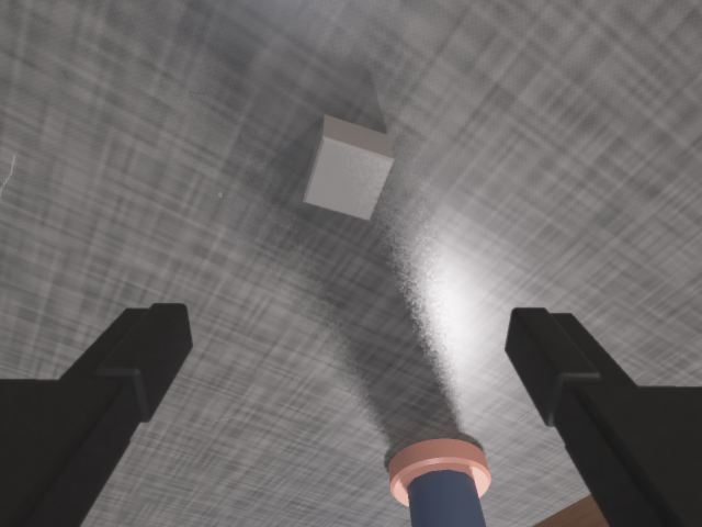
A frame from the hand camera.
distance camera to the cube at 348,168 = 19.6 centimeters
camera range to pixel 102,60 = 19.9 centimeters
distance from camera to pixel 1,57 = 19.7 centimeters
